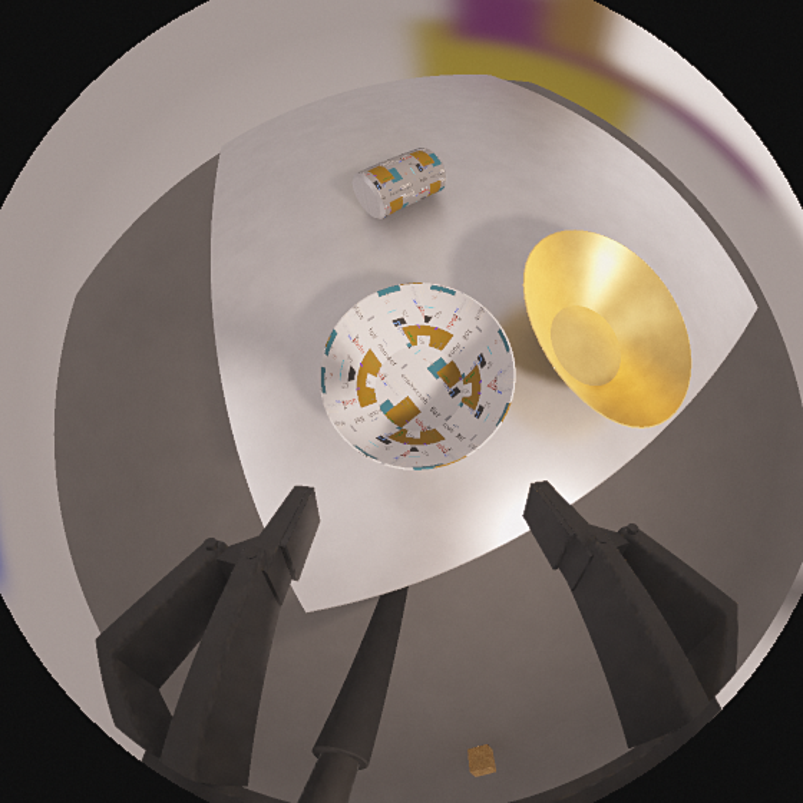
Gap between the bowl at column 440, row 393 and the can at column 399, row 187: 14.9cm
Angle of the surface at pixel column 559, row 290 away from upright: 39 degrees
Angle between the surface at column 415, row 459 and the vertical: 22 degrees
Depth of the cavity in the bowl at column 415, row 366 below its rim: 6.1cm
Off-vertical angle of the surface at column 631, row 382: 39 degrees
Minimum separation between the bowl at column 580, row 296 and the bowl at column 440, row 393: 2.2cm
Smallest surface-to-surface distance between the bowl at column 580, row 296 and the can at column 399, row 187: 17.5cm
